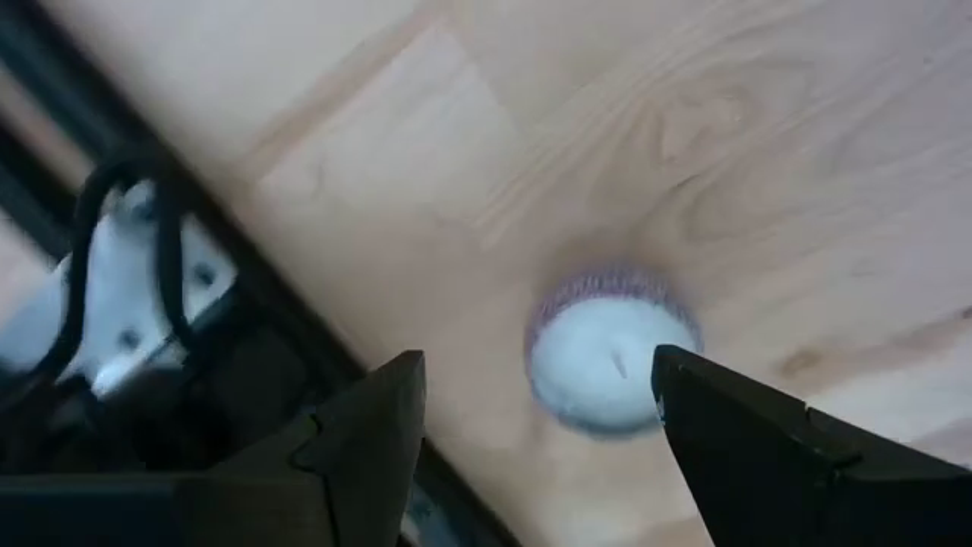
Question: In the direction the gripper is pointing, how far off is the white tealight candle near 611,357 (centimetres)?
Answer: Estimated 5.5 centimetres.

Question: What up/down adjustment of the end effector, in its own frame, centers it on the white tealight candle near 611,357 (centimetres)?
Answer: It's 2.9 centimetres down.

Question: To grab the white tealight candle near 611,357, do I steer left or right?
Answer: Right, no doubt.

